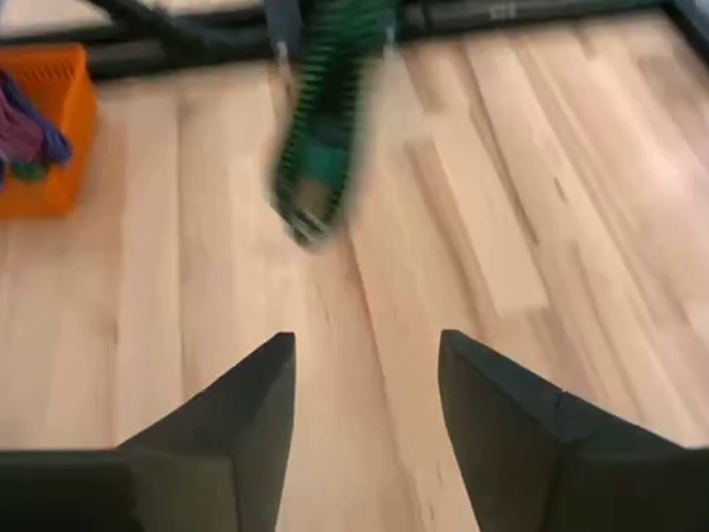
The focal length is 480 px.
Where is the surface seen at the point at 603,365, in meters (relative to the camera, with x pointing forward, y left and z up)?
(0.343, -0.173, -0.070)

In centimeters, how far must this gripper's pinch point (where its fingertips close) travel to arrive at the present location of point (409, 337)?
24.2

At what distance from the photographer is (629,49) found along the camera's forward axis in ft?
1.667

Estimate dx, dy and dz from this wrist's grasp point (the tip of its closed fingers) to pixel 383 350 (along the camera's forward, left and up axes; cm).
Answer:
(23.2, -1.6, -4.1)

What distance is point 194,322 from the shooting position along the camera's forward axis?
13.59 inches

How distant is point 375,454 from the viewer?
307 mm

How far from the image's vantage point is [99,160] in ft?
1.368

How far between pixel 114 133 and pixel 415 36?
0.318 metres

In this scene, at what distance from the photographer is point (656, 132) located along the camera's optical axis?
1.486 feet

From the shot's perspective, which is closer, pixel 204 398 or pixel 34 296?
pixel 204 398

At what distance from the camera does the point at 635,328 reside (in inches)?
14.07

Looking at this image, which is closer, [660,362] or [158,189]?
[660,362]

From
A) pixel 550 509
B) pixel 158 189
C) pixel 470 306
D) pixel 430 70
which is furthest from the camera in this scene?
pixel 430 70

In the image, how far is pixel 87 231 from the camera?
38.0cm

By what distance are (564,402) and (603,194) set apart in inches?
15.54

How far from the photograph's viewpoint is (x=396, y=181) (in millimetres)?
415

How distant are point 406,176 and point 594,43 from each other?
272mm

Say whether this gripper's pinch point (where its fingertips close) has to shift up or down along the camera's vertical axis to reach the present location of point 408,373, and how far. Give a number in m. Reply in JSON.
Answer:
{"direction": "down", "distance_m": 0.055}

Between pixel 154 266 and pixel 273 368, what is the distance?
1.052ft

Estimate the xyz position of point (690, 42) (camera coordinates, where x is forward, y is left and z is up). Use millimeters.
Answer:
(510, -344, 230)

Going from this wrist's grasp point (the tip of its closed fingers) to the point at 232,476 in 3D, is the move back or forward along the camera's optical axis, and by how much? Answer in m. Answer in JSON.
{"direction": "back", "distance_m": 0.055}

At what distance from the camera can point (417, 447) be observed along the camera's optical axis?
310mm

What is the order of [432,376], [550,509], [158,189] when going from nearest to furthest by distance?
[550,509] < [432,376] < [158,189]

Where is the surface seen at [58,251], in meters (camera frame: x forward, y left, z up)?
(0.370, 0.239, 0.011)

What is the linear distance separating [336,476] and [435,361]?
10.2 centimetres

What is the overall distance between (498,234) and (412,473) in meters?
0.197

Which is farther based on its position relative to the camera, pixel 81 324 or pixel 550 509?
pixel 81 324
